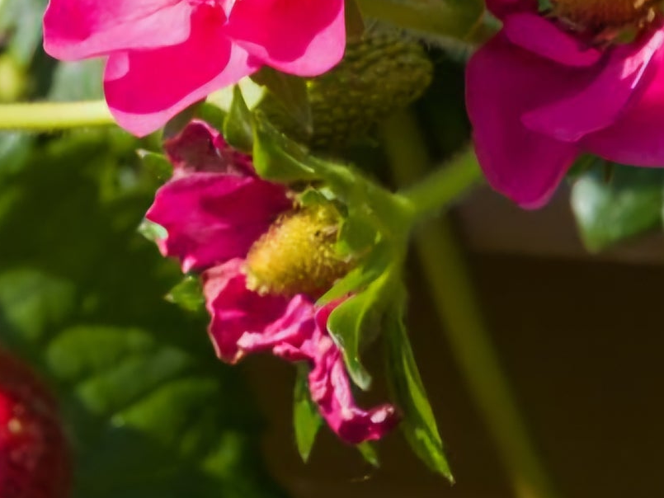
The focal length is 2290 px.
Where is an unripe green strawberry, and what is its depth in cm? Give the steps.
Location: (367, 88)
Edge pixels: (312, 138), (419, 44)
Size in the image = √((419 − 312)² + (138 − 44)²) = 142 px
Actual size ≈ 1.3 cm
Depth = focal length × actual size / size in the image = 2290 × 1.3 / 142 = 21.0 cm
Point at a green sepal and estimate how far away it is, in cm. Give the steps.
Location: (412, 395)
Edge pixels: (393, 307), (445, 478)
Size in the image = √((445 − 393)² + (478 − 307)²) = 179 px
Actual size ≈ 1.6 cm
Depth = focal length × actual size / size in the image = 2290 × 1.6 / 179 = 20.5 cm
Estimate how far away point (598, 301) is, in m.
0.336
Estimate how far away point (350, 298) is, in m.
0.201
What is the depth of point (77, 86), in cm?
31.8
